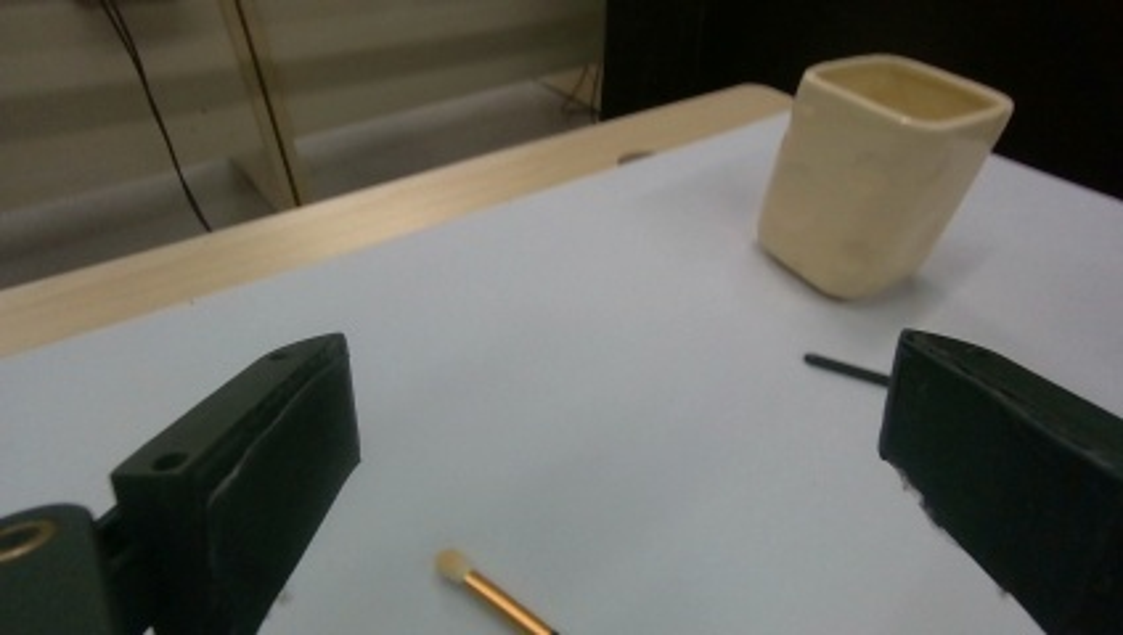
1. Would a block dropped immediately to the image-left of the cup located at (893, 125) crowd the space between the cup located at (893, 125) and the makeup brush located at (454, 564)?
Yes
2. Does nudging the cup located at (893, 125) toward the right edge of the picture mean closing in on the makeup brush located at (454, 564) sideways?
No
